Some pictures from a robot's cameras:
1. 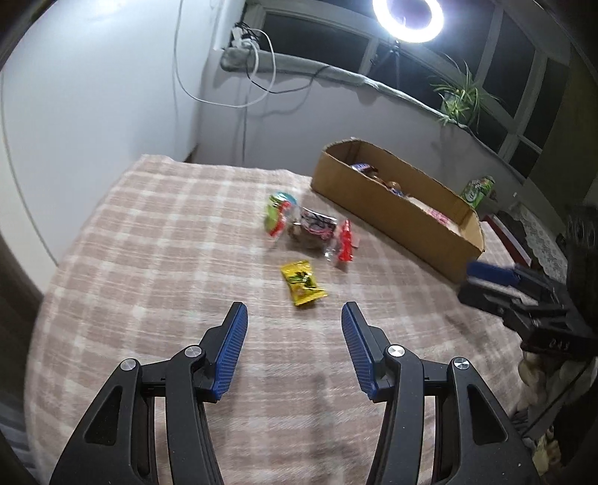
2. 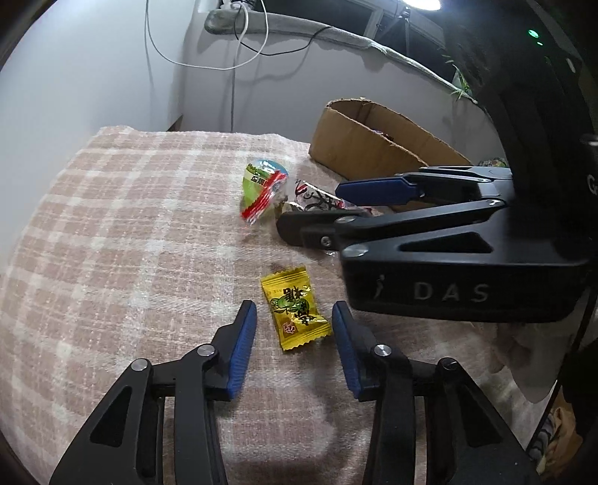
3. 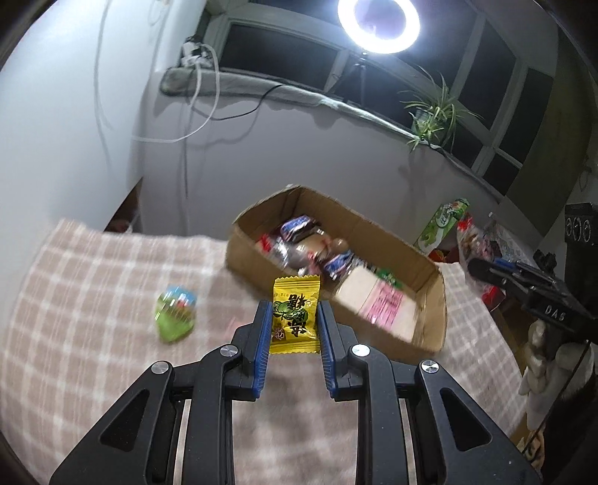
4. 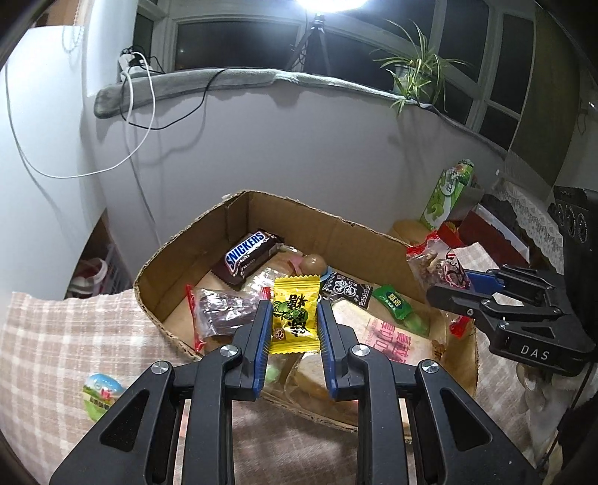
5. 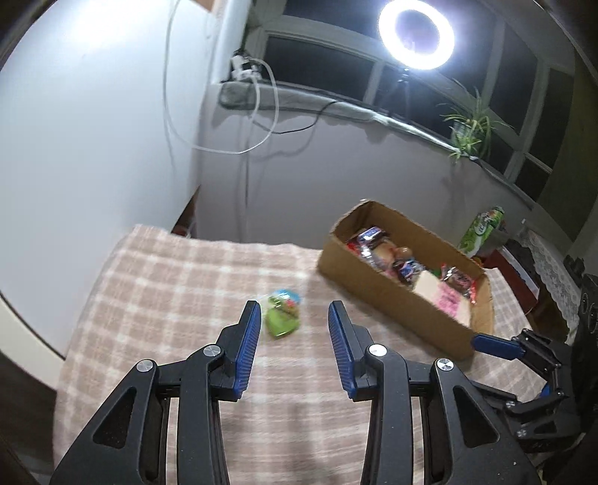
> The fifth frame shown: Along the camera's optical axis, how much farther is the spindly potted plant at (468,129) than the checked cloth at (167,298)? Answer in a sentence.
The depth of the spindly potted plant at (468,129) exceeds that of the checked cloth at (167,298) by 29.8 cm.
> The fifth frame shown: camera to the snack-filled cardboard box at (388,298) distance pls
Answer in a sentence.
The snack-filled cardboard box at (388,298) lies at roughly 25.0 cm from the camera.
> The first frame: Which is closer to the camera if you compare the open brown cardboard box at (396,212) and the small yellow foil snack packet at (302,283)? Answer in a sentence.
From the camera's viewpoint, the closer of the open brown cardboard box at (396,212) and the small yellow foil snack packet at (302,283) is the small yellow foil snack packet.
